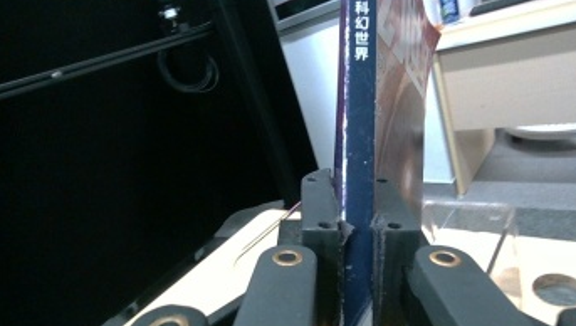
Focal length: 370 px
Give the depth of the point at column 555, row 256 relative to the camera. Answer: 0.40 m, roughly.
Does the point at column 185, row 234 sit beyond the 1.1 m mark from the camera? Answer: yes
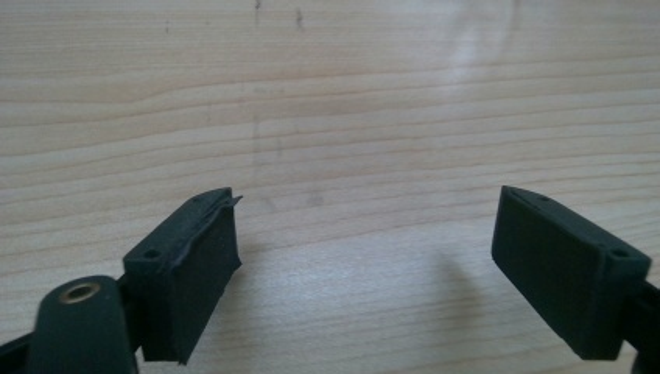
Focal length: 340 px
Give the depth of the point at column 80, row 232 relative to the camera. Answer: 0.11 m, roughly.
Does the point at column 640, row 211 sit beyond the 0.1 m mark from the camera? Answer: yes
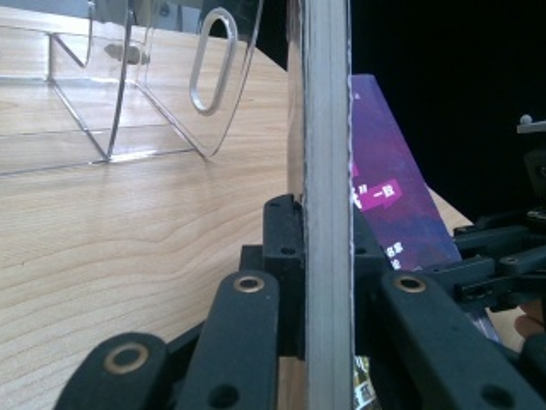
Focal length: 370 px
Give the depth of the point at column 152, row 248 relative to the camera. Answer: 0.23 m, roughly.
Does the point at column 193, row 16 sit beyond the 0.66 m mark from the camera? Answer: no
